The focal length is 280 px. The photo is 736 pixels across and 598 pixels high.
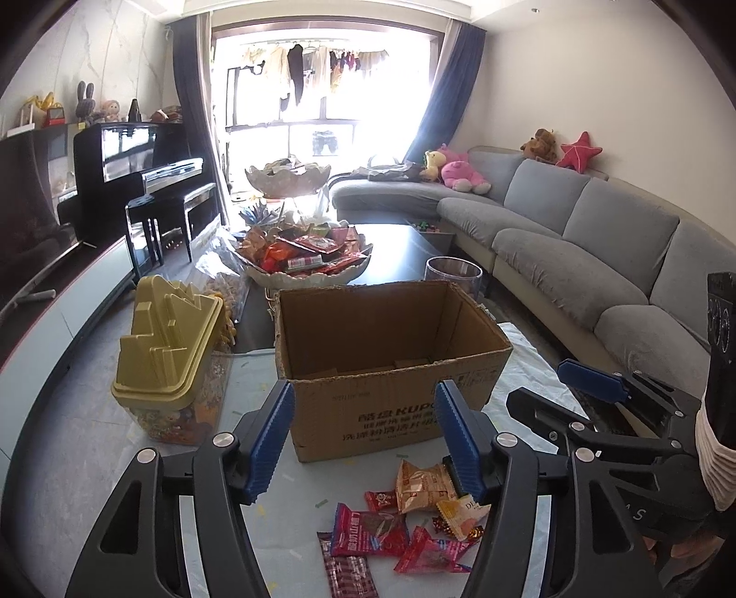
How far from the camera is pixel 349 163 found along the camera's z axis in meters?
3.79

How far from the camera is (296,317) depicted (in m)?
0.34

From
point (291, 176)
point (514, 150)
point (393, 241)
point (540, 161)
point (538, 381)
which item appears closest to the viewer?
point (538, 381)

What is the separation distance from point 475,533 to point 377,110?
3.95m

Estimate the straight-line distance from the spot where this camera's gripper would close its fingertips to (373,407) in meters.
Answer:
0.13

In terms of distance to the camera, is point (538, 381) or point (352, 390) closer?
point (352, 390)

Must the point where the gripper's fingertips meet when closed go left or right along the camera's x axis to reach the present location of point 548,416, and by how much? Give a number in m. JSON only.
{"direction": "right", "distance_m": 0.092}

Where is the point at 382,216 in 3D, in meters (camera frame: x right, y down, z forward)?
(0.121, -0.665, 1.874)

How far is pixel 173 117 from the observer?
1.60m

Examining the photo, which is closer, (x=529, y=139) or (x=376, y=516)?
(x=376, y=516)

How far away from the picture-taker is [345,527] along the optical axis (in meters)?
0.22

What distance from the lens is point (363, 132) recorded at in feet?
11.52

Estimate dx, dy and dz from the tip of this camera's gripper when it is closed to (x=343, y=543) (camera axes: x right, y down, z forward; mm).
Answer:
(-19, 183, 71)

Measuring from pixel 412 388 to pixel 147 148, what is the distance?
2.38m

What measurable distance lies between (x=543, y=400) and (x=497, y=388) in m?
0.32

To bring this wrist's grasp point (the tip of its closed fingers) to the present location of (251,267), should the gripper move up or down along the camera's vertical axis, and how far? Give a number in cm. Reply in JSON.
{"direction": "up", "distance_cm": 11.5}

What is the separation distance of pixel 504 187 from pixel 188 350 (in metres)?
2.33

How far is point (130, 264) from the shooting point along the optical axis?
3.923 feet

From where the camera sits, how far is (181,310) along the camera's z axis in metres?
0.29

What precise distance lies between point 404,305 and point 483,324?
109mm

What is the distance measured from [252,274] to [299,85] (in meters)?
3.03

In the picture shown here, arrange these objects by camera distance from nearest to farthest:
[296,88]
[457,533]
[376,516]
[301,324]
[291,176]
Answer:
[457,533], [376,516], [301,324], [291,176], [296,88]

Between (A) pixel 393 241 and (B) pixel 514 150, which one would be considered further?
(B) pixel 514 150

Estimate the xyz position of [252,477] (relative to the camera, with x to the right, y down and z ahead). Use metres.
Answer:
(-0.033, 0.048, 0.068)

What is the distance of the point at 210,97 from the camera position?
1.71m

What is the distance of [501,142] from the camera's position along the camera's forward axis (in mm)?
2110

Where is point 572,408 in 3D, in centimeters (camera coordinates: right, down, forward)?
(34.6, 16.0, 35.9)
